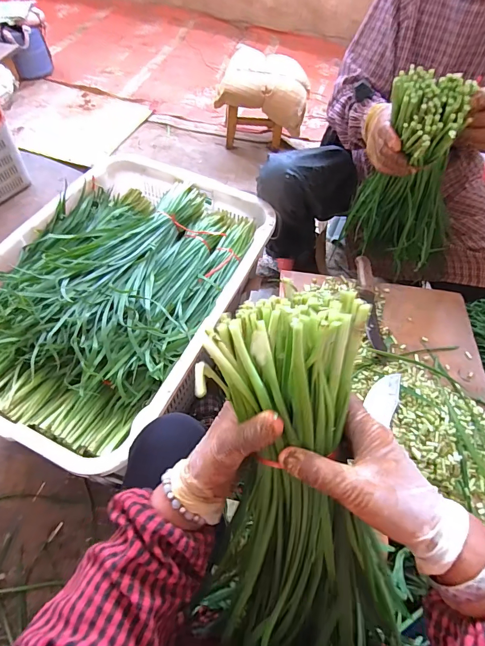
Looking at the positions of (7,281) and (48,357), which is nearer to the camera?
(48,357)

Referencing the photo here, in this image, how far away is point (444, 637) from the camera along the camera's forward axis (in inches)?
10.07

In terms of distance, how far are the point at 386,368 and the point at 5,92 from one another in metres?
1.324

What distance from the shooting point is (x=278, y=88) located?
4.314ft

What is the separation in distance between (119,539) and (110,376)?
1.094ft

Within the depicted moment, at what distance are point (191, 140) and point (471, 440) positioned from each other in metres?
1.508

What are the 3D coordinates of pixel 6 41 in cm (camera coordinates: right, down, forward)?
(-111.6, -133.3, 168.5)

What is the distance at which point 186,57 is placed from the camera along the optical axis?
1972 mm

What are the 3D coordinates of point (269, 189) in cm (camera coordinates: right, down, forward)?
(6.3, -30.5, 81.5)

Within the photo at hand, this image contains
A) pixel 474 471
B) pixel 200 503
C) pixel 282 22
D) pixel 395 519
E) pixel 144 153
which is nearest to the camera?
pixel 395 519

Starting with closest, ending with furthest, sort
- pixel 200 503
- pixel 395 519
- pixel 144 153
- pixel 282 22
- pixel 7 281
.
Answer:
pixel 395 519 → pixel 200 503 → pixel 7 281 → pixel 144 153 → pixel 282 22

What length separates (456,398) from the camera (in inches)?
26.12

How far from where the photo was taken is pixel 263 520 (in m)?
0.312

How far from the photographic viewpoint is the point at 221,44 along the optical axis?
2085 mm

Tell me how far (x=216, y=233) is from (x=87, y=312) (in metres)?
0.369

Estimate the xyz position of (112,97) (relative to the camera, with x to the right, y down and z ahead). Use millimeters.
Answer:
(-637, -1107, 1744)

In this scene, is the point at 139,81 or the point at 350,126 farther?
the point at 139,81

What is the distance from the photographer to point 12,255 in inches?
28.82

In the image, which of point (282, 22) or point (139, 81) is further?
point (282, 22)

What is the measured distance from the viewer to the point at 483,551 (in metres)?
0.242

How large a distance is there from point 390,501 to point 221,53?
245.0cm

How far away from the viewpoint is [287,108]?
1316mm

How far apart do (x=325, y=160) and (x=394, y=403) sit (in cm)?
57.0
